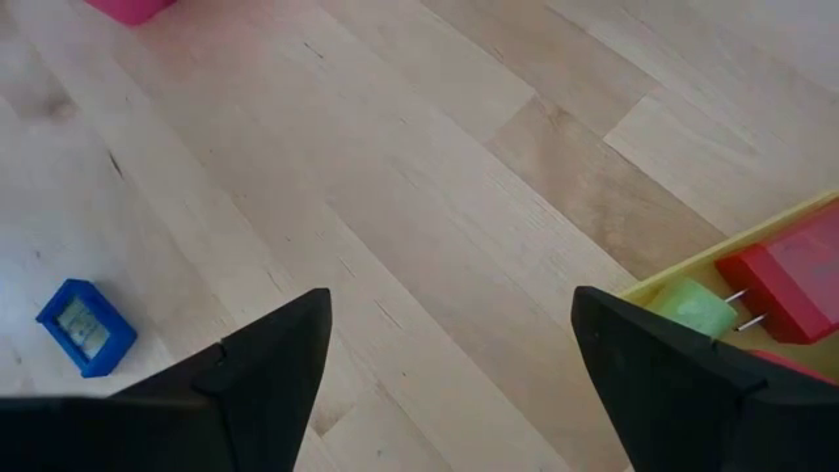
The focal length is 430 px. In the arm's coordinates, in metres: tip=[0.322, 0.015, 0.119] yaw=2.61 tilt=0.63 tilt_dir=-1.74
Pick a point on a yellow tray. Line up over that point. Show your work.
Yellow tray: at (817, 355)
Where the gripper would land: (499, 323)
Error right in the picture ~ 0.146 m
Error up in the picture ~ -0.016 m
Picture right, in the arm's axes = (cos(yaw), sin(yaw)) = (cos(2.61), sin(2.61)) = (-0.862, 0.507)
Picture up, in the arm's axes = (-sin(yaw), cos(yaw)) = (-0.507, -0.862)
Move = error right * picture right + error up * picture up = 0.146 * (-0.862, 0.507) + (-0.016) * (-0.507, -0.862) = (-0.118, 0.088) m
Goal = tip + move = (0.322, 0.015) + (-0.118, 0.088) = (0.204, 0.103) m
Length of the move = sqrt((-0.118)**2 + 0.088**2) = 0.147 m
Lined up to begin with (within 0.02 m)? 0.147 >= 0.02, so no
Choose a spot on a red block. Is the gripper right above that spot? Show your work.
Red block: at (784, 268)
Where the gripper would land: (499, 323)
Error right in the picture ~ 0.125 m
Error up in the picture ~ 0.022 m
Picture right, in the arm's axes = (cos(yaw), sin(yaw)) = (cos(2.61), sin(2.61)) = (-0.862, 0.507)
Picture up, in the arm's axes = (-sin(yaw), cos(yaw)) = (-0.507, -0.862)
Move = error right * picture right + error up * picture up = 0.125 * (-0.862, 0.507) + 0.022 * (-0.507, -0.862) = (-0.119, 0.044) m
Goal = tip + move = (0.322, 0.015) + (-0.119, 0.044) = (0.203, 0.059) m
Length of the move = sqrt((-0.119)**2 + 0.044**2) = 0.127 m
Lined up (within 0.02 m)? 0.127 >= 0.02, so no
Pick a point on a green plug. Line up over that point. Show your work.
Green plug: at (686, 302)
Where the gripper would land: (499, 323)
Error right in the picture ~ 0.085 m
Error up in the picture ~ 0.007 m
Picture right, in the arm's axes = (cos(yaw), sin(yaw)) = (cos(2.61), sin(2.61)) = (-0.862, 0.507)
Picture up, in the arm's axes = (-sin(yaw), cos(yaw)) = (-0.507, -0.862)
Move = error right * picture right + error up * picture up = 0.085 * (-0.862, 0.507) + 0.007 * (-0.507, -0.862) = (-0.077, 0.037) m
Goal = tip + move = (0.322, 0.015) + (-0.077, 0.037) = (0.245, 0.052) m
Length of the move = sqrt((-0.077)**2 + 0.037**2) = 0.085 m
Lined up to begin with (within 0.02 m)? 0.085 >= 0.02, so no
